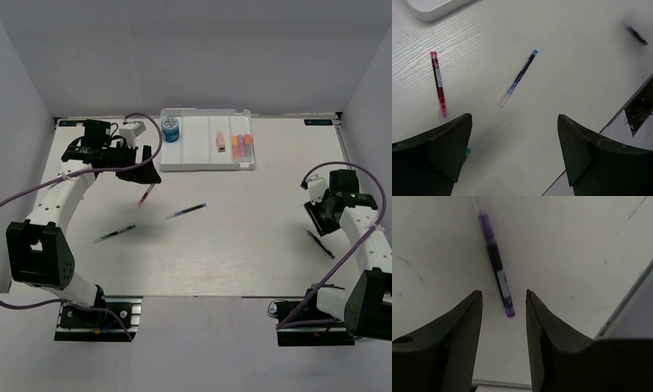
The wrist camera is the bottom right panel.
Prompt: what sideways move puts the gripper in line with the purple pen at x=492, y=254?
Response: For the purple pen at x=492, y=254: 1.2cm left.

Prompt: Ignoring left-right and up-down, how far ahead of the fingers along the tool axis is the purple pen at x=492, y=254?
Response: 5.8cm forward.

